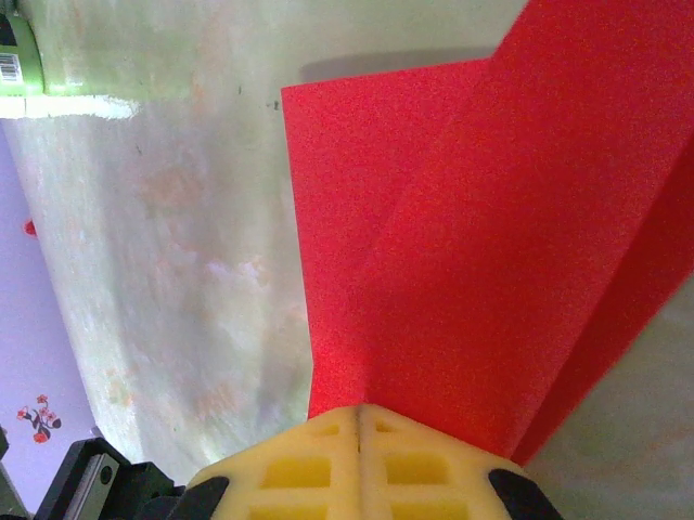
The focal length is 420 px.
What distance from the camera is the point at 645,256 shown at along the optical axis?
5.1 cm

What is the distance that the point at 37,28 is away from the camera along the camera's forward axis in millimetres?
260

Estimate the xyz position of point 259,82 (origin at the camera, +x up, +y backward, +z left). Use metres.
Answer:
(0.044, -0.104, 0.022)

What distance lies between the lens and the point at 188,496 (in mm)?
60

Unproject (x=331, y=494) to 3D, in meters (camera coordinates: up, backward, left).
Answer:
(-0.033, -0.059, 0.003)

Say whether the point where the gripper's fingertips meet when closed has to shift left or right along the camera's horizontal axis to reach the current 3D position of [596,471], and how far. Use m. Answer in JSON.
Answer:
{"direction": "right", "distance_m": 0.037}

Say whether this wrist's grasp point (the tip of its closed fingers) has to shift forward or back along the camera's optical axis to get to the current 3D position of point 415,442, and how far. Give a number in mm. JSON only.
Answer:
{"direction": "back", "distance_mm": 20}

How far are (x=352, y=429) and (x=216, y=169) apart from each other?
0.092 metres

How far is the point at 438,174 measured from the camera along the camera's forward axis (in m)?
0.067

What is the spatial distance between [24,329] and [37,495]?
0.804 feet

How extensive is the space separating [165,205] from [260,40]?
0.314ft

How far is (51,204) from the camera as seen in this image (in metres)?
0.391

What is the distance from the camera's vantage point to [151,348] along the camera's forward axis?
9.84 inches

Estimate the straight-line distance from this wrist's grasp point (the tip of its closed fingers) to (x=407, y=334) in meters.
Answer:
0.028

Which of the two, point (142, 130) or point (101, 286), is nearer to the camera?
point (142, 130)

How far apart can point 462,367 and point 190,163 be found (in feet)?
0.383

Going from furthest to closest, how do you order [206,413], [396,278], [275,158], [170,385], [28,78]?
[28,78], [170,385], [206,413], [275,158], [396,278]

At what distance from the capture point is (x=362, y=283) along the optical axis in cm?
8.5

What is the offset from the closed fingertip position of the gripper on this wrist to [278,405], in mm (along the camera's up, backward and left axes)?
(-13, -50, 26)

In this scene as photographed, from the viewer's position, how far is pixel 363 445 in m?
0.072

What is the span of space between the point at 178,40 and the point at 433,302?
0.117 m

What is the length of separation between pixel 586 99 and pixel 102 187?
25.7cm

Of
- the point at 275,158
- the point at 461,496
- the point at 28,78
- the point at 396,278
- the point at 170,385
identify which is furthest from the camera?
the point at 28,78

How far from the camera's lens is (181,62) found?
13.2 centimetres

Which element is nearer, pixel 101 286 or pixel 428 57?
pixel 428 57

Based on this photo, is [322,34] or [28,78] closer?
[322,34]

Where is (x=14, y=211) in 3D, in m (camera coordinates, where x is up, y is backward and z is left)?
(0.068, -0.578, 0.464)
